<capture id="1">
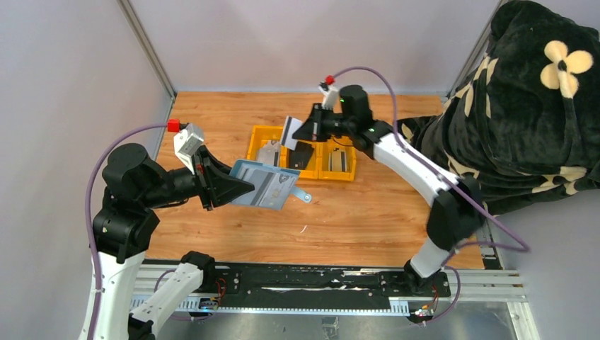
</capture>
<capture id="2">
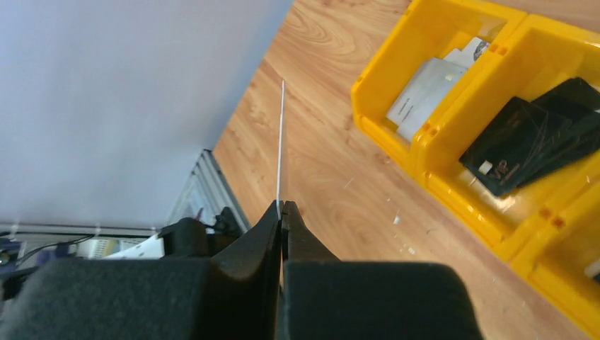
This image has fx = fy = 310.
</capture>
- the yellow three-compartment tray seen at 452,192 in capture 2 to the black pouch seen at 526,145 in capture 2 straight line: 8.2 centimeters
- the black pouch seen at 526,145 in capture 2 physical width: 5.5 centimeters
